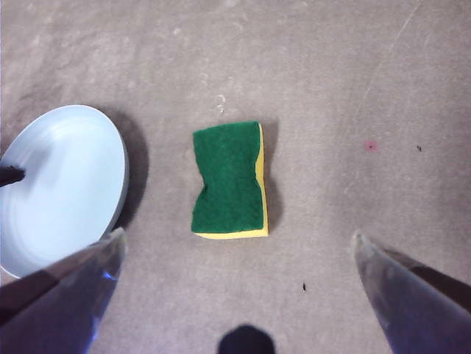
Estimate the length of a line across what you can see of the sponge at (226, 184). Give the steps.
Actual size ≈ 10.4 cm
Edges: (223, 125), (230, 238)
Size in pixels = √((230 - 223)² + (238 - 125)²) = 113 px
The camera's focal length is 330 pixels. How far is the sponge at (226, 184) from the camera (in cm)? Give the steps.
Distance from the camera = focal length × actual size / size in pixels = 330 × 10.4 / 113 = 30.4 cm
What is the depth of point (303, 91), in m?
0.330
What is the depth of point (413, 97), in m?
0.292
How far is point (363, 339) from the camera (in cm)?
25.3
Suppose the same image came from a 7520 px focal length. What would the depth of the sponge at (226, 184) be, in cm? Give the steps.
Distance from the camera = focal length × actual size / size in pixels = 7520 × 10.4 / 113 = 692.1 cm
